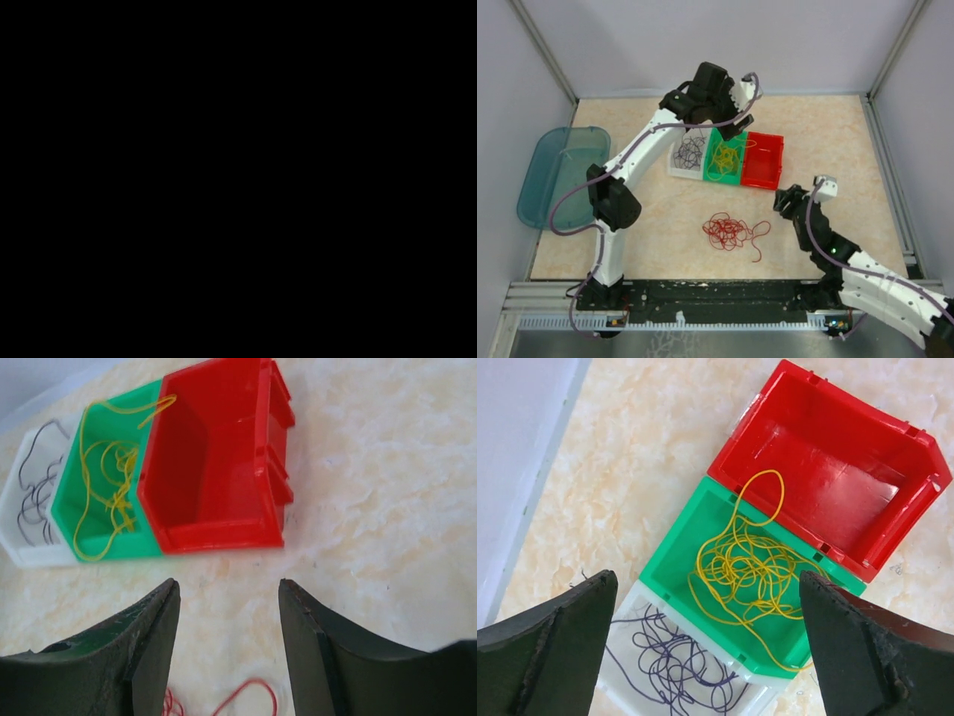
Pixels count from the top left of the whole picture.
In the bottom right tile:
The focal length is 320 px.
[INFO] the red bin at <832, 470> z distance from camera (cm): 34.1
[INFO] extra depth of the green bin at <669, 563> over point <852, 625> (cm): 22.1
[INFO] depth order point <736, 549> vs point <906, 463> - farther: point <736, 549>
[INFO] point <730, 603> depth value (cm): 34.5
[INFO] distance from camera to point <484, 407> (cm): 35.2
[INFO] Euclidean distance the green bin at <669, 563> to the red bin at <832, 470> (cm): 19.6
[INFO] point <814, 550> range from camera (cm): 27.3
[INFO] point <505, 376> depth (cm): 35.8
